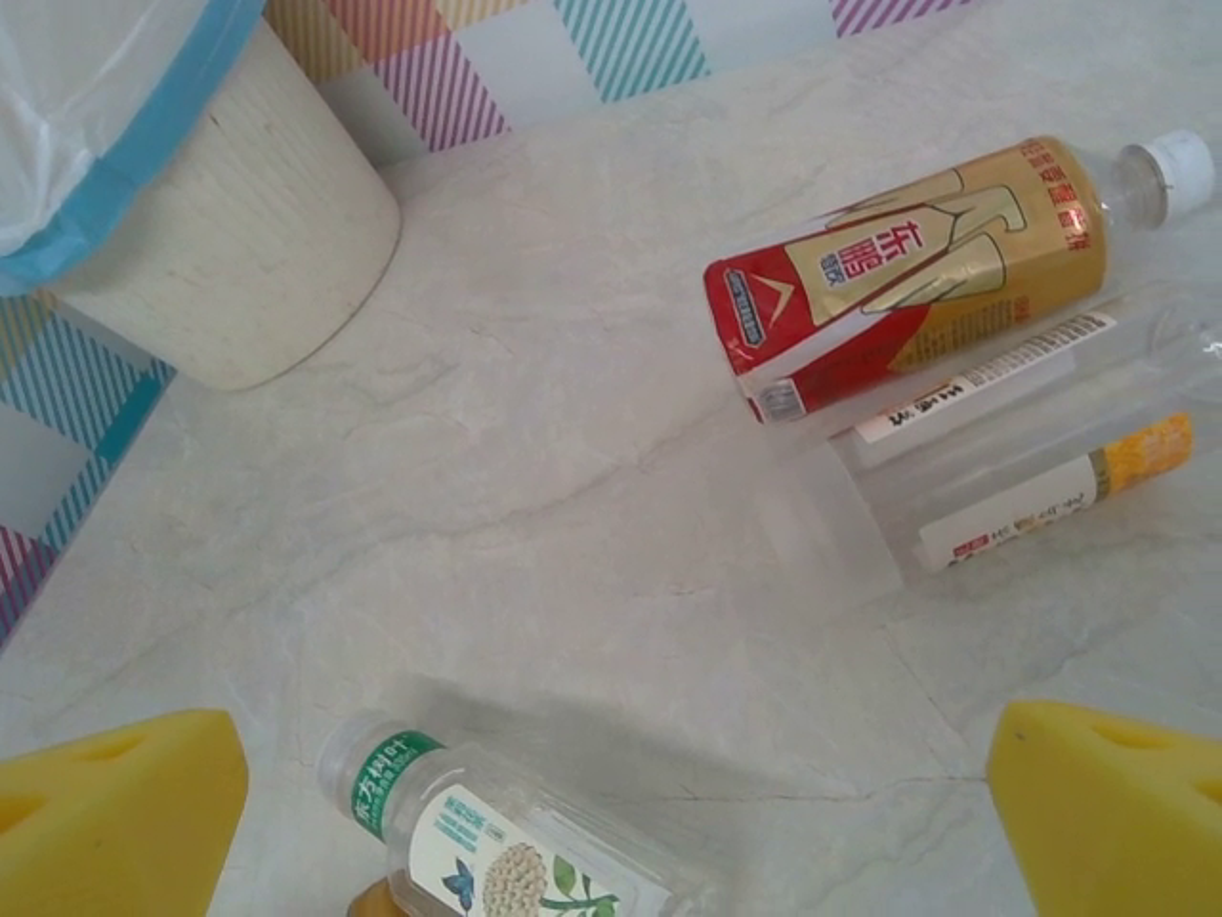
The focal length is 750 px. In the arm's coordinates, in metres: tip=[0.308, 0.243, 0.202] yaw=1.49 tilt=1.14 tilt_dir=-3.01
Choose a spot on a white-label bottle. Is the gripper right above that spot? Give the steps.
White-label bottle: pixel (497, 849)
Spot straight below the gripper: (874, 901)
Offset right in the picture: about -0.101 m
Offset up in the picture: about 0.014 m
Picture right, in the arm's axes = (cos(yaw), sin(yaw)) = (cos(1.49), sin(1.49)) = (0.081, 0.997)
Picture up, in the arm's axes = (-sin(yaw), cos(yaw)) = (-0.997, 0.081)
Move = offset right * picture right + offset up * picture up = -0.101 * (0.081, 0.997) + 0.014 * (-0.997, 0.081) = (-0.022, -0.100) m
Goal = tip + move = (0.308, 0.243) + (-0.022, -0.100) = (0.286, 0.143) m
Length of the move = sqrt((-0.022)^2 + (-0.100)^2) = 0.102 m
Lined up (within 0.02 m)? 0.102 >= 0.02, so no
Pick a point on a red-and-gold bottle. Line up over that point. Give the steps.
Red-and-gold bottle: pixel (919, 268)
Spot straight below the gripper: (874, 901)
Offset right in the picture: about 0.067 m
Offset up in the picture: about 0.191 m
Picture right, in the arm's axes = (cos(yaw), sin(yaw)) = (cos(1.49), sin(1.49)) = (0.081, 0.997)
Picture up, in the arm's axes = (-sin(yaw), cos(yaw)) = (-0.997, 0.081)
Move = offset right * picture right + offset up * picture up = 0.067 * (0.081, 0.997) + 0.191 * (-0.997, 0.081) = (-0.185, 0.082) m
Goal = tip + move = (0.308, 0.243) + (-0.185, 0.082) = (0.123, 0.325) m
Length of the move = sqrt((-0.185)^2 + 0.082^2) = 0.202 m
Already lined up (within 0.02 m)? 0.202 >= 0.02, so no
